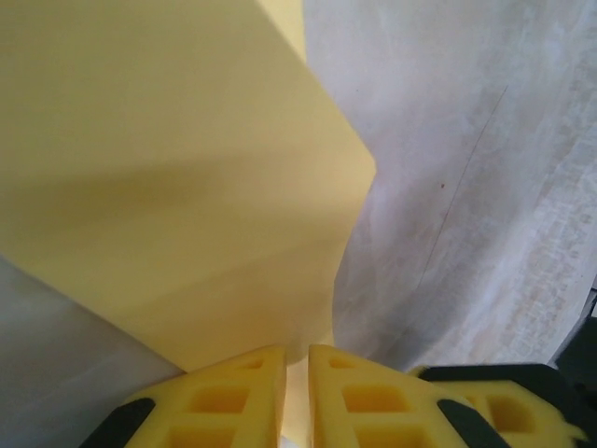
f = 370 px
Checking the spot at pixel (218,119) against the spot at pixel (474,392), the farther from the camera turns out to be the spot at pixel (474,392).
